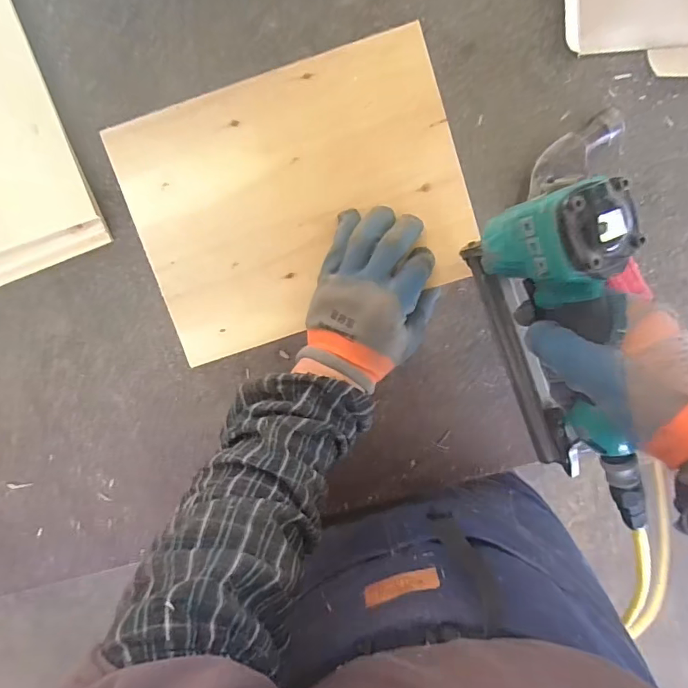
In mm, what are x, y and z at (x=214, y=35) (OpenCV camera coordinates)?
(-123, -294, 457)

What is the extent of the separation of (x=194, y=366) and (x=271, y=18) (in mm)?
340

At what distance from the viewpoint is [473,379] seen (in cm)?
50.4

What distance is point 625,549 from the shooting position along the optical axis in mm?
1357

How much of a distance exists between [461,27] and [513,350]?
12.15 inches

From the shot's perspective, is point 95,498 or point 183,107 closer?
point 183,107

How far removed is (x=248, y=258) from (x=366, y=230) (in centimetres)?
11.6

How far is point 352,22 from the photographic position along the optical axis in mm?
456

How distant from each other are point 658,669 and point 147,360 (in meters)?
1.814

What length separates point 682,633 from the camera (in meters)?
1.461

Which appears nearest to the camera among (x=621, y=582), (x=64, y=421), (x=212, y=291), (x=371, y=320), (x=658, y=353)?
(x=658, y=353)

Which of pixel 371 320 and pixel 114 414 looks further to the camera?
pixel 114 414

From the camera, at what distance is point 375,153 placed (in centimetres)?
44.0

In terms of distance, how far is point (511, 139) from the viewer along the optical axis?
1.530 feet

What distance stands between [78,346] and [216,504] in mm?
281

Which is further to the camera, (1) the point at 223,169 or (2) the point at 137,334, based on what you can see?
(2) the point at 137,334

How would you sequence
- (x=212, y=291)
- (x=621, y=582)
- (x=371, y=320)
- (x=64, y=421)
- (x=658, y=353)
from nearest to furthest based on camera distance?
(x=658, y=353) → (x=371, y=320) → (x=212, y=291) → (x=64, y=421) → (x=621, y=582)

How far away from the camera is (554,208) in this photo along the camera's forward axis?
11.38 inches

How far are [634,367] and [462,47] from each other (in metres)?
0.341

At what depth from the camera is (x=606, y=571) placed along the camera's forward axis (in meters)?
1.390

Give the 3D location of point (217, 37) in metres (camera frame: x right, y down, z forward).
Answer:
(-0.121, -0.293, 0.458)

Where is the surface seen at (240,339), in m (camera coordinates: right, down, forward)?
(-0.100, -0.004, 0.465)

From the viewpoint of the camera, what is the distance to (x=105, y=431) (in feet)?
1.649
